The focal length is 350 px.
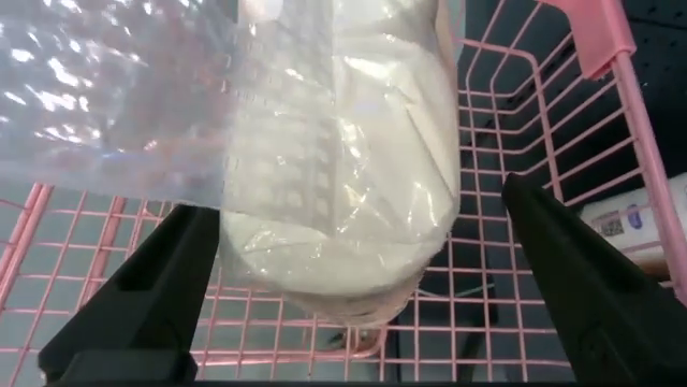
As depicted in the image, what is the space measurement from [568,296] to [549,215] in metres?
0.02

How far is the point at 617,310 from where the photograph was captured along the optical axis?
0.07 meters

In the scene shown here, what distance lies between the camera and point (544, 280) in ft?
0.33

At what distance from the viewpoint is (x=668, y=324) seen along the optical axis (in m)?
0.07

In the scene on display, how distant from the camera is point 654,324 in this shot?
69 mm

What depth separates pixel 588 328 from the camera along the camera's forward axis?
81mm

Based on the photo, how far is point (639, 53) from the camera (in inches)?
12.23

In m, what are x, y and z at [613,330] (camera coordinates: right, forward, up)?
(0.057, 0.072, -0.027)

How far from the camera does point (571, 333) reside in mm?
87

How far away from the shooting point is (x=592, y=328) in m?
0.08

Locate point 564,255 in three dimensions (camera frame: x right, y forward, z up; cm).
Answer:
(5.7, 9.0, -1.4)

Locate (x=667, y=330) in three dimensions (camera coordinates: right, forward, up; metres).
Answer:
(0.064, 0.068, -0.026)

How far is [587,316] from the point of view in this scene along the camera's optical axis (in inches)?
3.17
